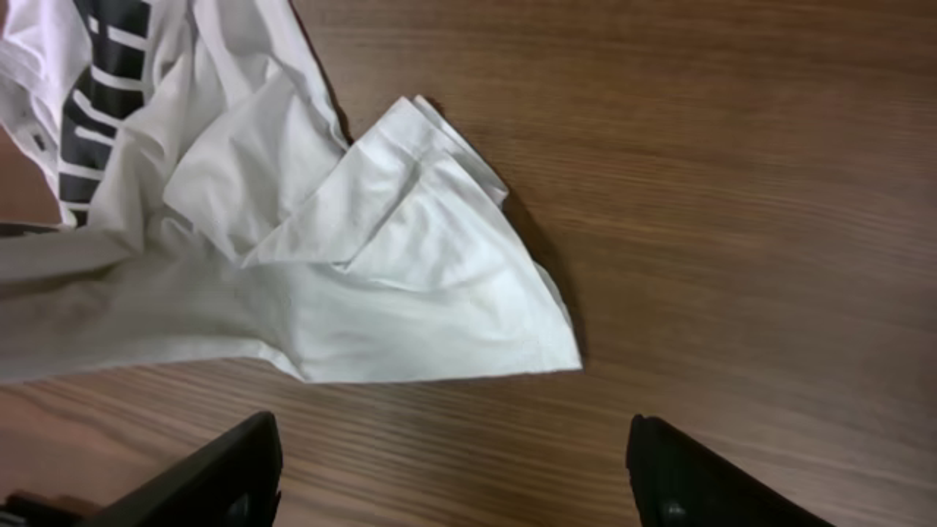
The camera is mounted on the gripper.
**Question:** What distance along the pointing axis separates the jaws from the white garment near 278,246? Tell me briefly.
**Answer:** 23.9 cm in the pointing direction.

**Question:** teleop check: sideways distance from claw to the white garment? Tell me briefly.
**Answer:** My estimate is 13.3 cm to the left.

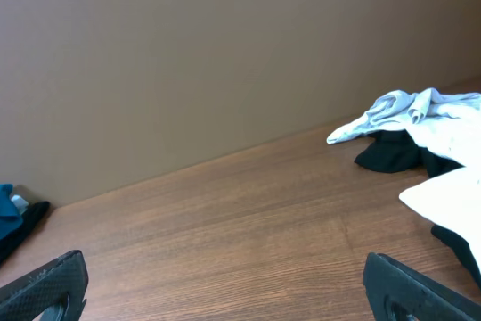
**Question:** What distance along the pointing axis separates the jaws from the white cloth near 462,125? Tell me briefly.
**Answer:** 28.9 cm in the pointing direction.

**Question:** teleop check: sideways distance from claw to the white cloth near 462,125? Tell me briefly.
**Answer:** My estimate is 30.0 cm to the right.

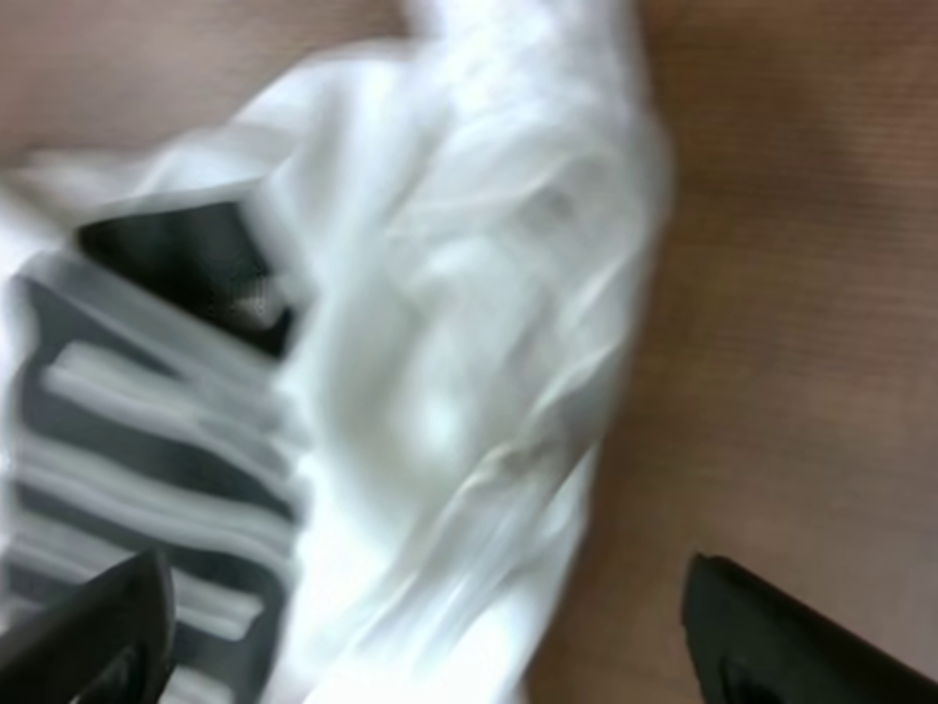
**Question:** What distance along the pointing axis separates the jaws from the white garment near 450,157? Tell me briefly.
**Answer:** 8.3 cm in the pointing direction.

